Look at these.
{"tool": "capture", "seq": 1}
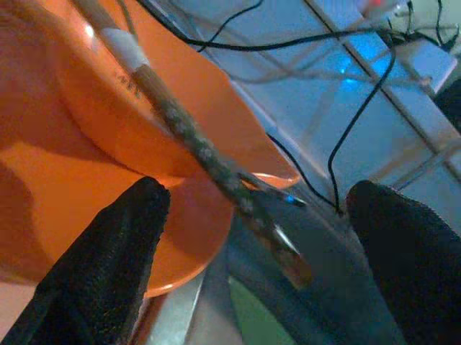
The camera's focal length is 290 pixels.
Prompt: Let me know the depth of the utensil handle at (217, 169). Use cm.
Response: About 10.2 centimeters.

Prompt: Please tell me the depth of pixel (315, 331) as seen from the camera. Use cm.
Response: About 51.6 centimeters.

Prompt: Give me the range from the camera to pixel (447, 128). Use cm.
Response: About 45.6 centimeters.

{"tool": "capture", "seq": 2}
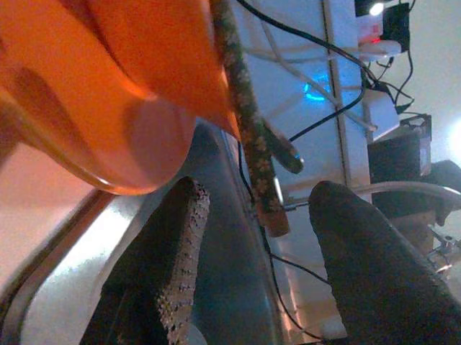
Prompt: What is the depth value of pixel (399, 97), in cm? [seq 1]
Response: About 44.7 centimeters.

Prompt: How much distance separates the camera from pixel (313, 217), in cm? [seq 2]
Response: About 9.6 centimeters.

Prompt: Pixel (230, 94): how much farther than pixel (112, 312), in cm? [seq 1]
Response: About 21.1 centimeters.

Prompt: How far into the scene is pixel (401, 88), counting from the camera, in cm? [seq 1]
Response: About 43.9 centimeters.

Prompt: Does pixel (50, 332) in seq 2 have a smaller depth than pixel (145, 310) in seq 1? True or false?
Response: True.

